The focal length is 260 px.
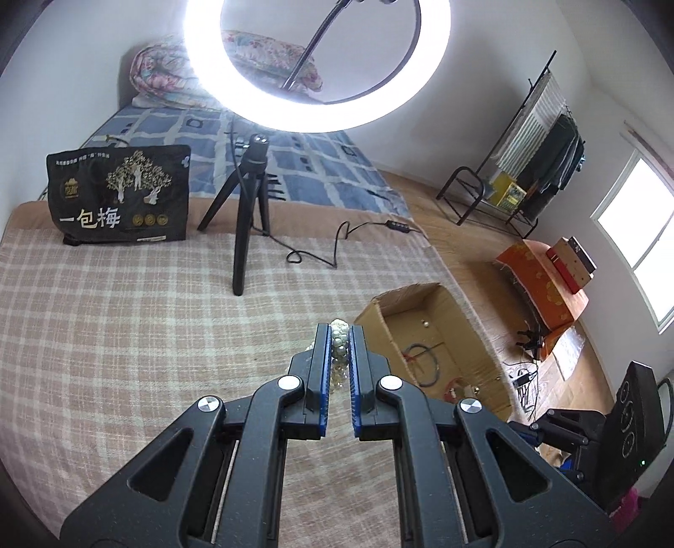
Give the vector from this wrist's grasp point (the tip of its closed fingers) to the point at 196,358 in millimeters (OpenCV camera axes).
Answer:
(-160, 70, 120)

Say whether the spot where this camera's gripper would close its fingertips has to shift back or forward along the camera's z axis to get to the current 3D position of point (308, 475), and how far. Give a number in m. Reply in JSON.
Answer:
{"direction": "forward", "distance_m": 0.078}

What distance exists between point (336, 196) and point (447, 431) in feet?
2.058

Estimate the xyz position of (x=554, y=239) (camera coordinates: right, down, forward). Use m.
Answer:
(2.553, -0.308, 2.255)

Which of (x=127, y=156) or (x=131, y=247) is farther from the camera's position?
(x=131, y=247)

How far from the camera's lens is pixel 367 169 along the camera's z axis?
2.936ft

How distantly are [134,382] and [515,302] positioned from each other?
1.847 metres

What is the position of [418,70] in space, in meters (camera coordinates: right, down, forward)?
(0.087, -0.208, 0.209)

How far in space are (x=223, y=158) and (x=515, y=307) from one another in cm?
173.3

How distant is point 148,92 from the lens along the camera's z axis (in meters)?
0.577

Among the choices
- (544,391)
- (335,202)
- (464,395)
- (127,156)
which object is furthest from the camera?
(544,391)

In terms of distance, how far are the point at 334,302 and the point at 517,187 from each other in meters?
2.227

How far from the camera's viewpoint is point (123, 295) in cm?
24.9

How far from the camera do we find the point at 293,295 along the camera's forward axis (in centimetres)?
37.0

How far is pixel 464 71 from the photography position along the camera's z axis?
1.311 metres

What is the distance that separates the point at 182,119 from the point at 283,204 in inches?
21.94

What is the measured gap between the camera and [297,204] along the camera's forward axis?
0.522 meters

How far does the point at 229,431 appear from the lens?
0.061 meters

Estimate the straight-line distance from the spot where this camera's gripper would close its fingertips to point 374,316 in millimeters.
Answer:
206

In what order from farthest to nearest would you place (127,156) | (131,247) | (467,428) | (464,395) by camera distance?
(464,395), (131,247), (127,156), (467,428)

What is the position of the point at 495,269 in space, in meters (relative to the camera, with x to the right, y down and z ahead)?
(1.110, 0.026, 1.592)

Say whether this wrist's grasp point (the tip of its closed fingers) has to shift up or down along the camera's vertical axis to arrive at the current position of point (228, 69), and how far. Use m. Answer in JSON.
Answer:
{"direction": "up", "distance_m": 0.214}

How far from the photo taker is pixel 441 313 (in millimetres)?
428

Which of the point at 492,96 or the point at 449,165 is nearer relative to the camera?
the point at 492,96

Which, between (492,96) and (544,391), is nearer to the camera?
(544,391)

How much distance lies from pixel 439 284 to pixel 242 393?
350 millimetres

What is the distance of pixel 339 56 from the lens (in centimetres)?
112.5
